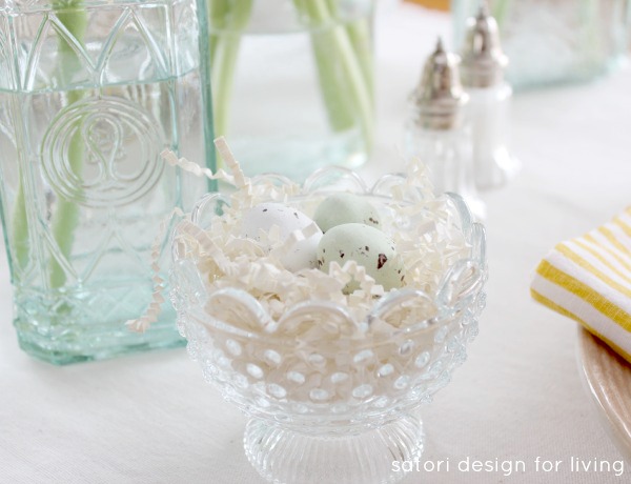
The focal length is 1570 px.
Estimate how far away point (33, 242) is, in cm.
63.7
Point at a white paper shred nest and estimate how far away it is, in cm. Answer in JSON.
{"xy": [290, 290], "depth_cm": 55.2}
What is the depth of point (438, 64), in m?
0.737
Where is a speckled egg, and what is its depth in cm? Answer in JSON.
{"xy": [362, 254], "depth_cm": 56.1}
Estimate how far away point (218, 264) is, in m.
0.564
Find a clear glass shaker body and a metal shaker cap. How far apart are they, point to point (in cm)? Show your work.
Clear glass shaker body: pixel (490, 135), depth ≈ 78.2 cm
Metal shaker cap: pixel (440, 92), depth ≈ 74.2 cm
Offset across the image ≈ 3.3 cm
Depth offset = 78.2 − 74.2 = 4.0 cm
Distance = √(offset across the image² + depth offset²) = √(3.3² + 4.0²) = 5.2 cm
